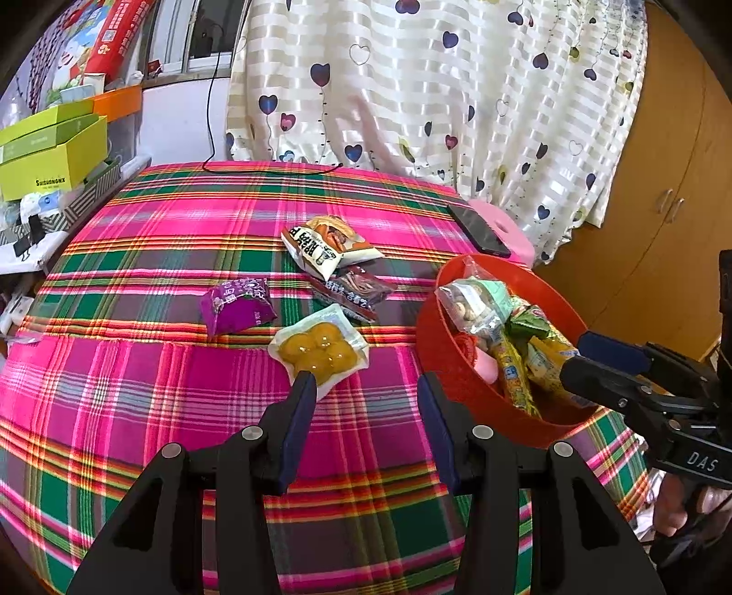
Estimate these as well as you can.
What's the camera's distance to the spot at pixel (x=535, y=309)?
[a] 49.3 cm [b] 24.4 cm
b

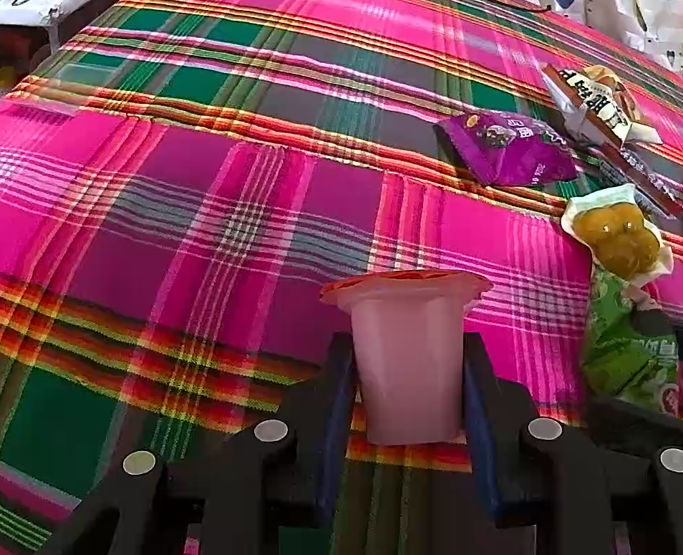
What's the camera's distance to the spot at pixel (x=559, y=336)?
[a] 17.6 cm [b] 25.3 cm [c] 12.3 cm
a

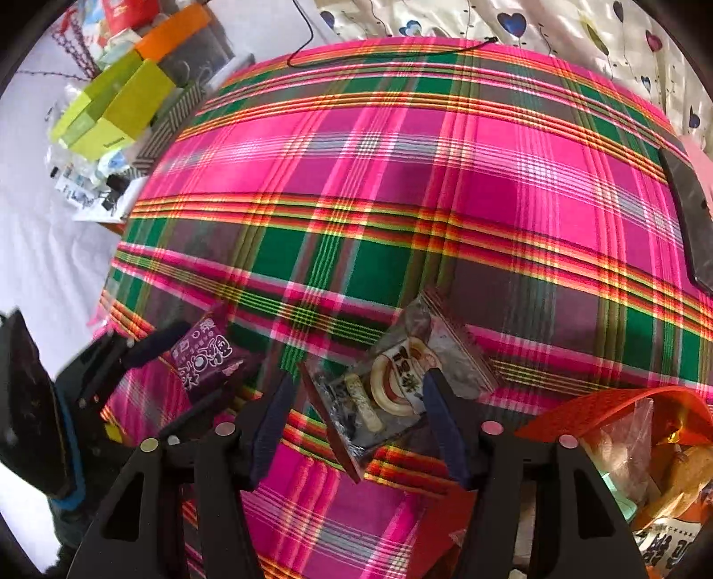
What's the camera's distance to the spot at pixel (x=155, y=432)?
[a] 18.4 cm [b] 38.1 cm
a

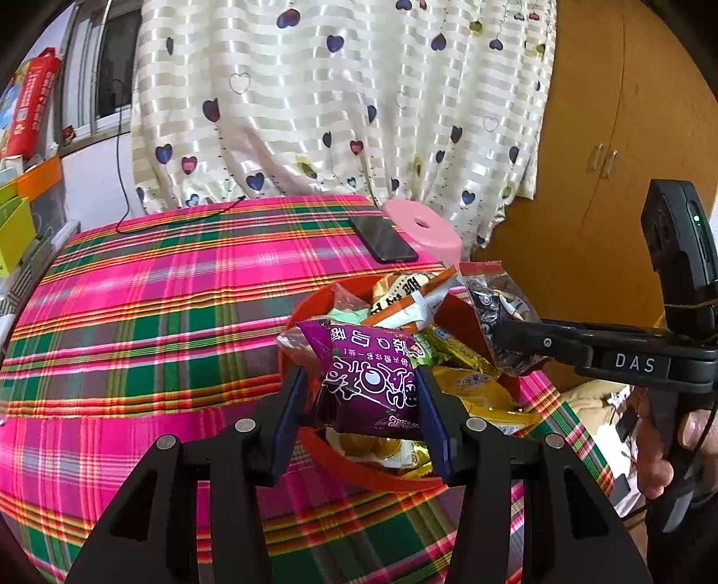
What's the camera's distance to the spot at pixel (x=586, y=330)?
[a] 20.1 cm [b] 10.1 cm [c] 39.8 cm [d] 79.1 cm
b

